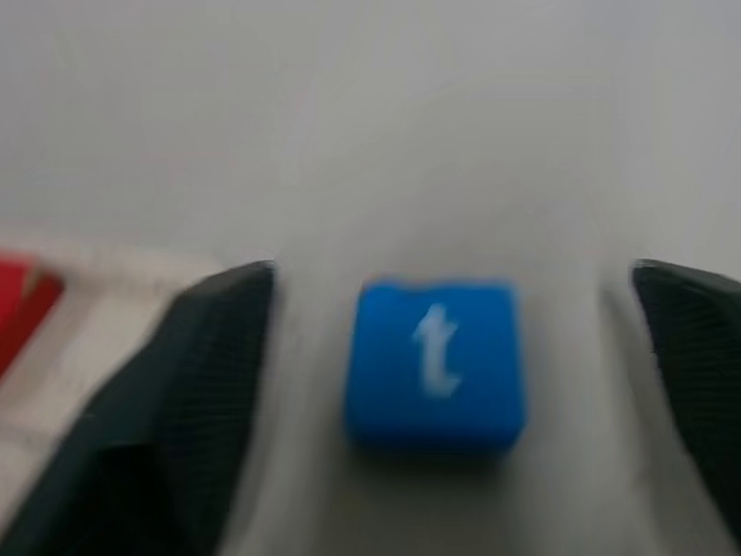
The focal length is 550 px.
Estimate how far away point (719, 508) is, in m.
0.074
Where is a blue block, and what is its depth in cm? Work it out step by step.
Location: (436, 372)
Opposite edges: (350, 367), (521, 367)
Size in the image = 521 - 350 = 171 px
Real size ~ 2.9 cm
Depth = focal length * real size / size in the image = 550 * 2.9 / 171 = 9.3 cm
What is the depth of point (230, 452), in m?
0.076
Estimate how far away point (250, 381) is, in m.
0.084
